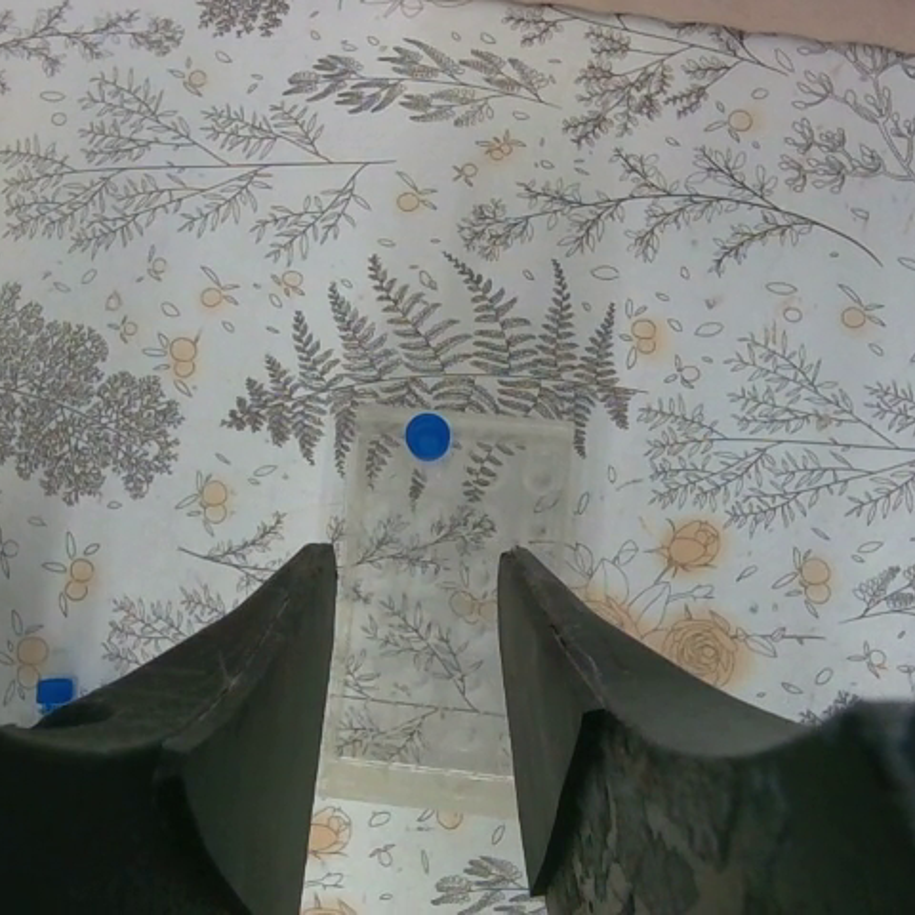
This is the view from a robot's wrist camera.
Which side of the floral-print table cover at pixel (824, 265) would you tap to send it toward the middle of the picture, right or left?
Right.

If the floral-print table cover at pixel (824, 265) gets towed away from the middle of the image, which side goes last, left or right?
Left.

